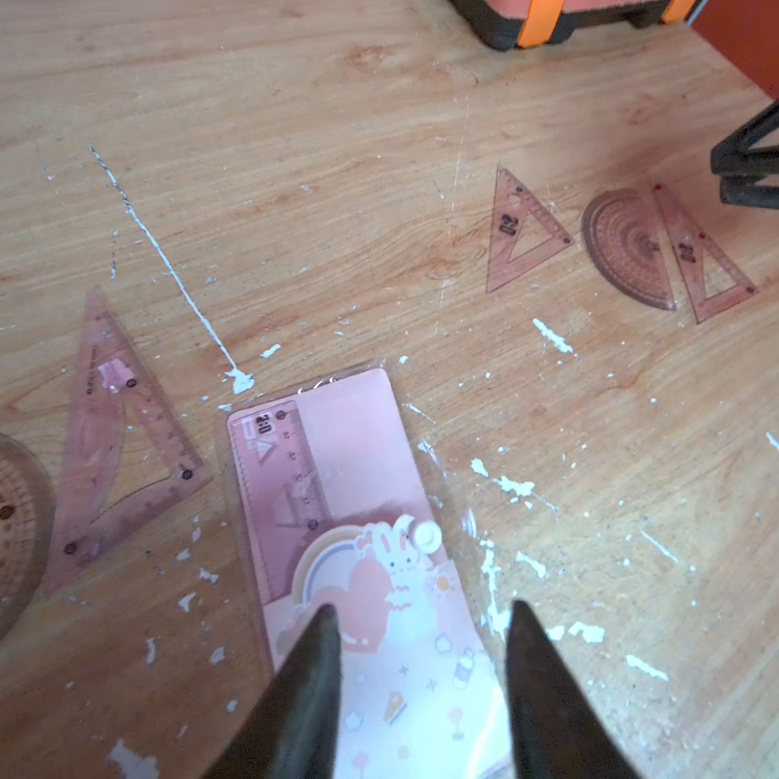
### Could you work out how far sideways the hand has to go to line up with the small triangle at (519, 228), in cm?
Roughly 6.8 cm right for the small triangle at (519, 228).

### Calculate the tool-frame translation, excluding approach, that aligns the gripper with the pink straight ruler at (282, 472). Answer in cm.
The alignment correction needed for the pink straight ruler at (282, 472) in the gripper frame is 6.2 cm left and 3.8 cm down.

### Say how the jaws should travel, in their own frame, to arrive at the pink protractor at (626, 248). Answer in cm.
In the end effector's own frame, reaching the pink protractor at (626, 248) takes a move of 14.5 cm right, 2.6 cm up and 24.7 cm forward.

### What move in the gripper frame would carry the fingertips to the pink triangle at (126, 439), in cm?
The fingertips will meet the pink triangle at (126, 439) after a gripper-frame move of 13.0 cm left, 2.3 cm down and 9.9 cm forward.

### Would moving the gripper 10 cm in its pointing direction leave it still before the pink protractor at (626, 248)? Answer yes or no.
yes

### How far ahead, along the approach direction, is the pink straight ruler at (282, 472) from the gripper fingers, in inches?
Something like 3.8 in.

